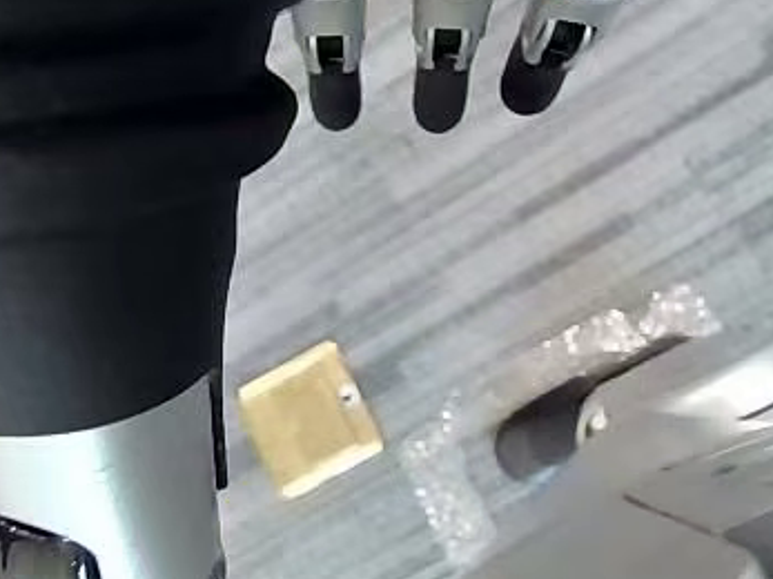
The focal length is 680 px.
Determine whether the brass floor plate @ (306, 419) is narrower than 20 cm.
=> yes
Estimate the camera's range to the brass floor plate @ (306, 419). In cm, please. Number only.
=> 66
